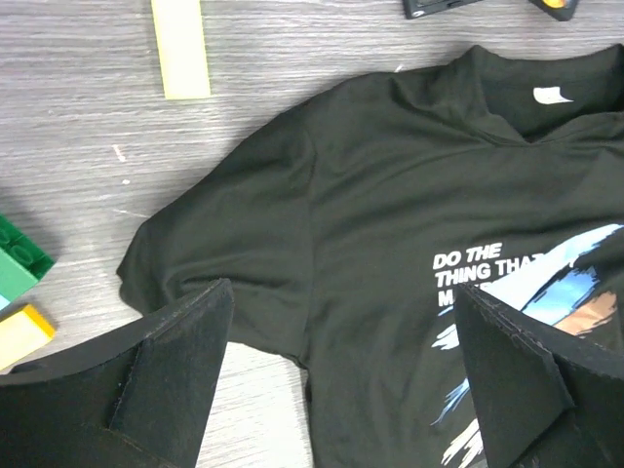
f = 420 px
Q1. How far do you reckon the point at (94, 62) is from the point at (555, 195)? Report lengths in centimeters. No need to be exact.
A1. approx 36 centimetres

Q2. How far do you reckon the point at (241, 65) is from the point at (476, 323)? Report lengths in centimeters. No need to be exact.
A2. approx 22 centimetres

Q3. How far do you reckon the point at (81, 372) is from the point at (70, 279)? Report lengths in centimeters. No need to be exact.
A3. approx 24 centimetres

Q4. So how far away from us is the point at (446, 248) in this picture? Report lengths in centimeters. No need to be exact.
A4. 34 centimetres.

